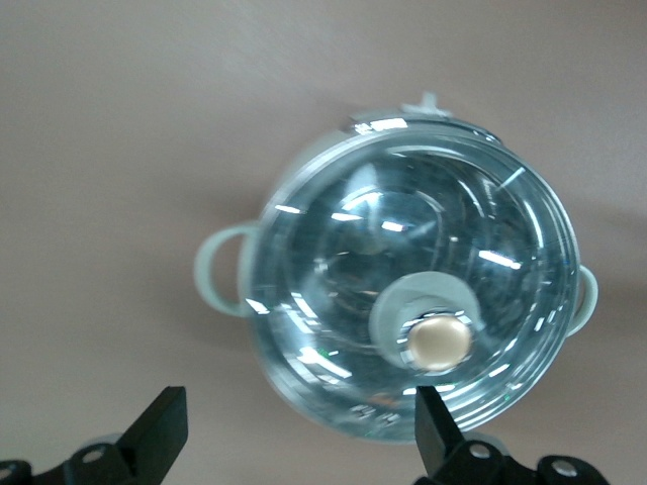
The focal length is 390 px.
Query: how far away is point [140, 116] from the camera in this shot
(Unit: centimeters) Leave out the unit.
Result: 36.3
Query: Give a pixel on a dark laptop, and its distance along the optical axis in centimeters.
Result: Dark laptop not visible.
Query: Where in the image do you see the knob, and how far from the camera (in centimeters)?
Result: [440, 342], 22.8cm
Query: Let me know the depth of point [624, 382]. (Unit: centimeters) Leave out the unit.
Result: 48.0
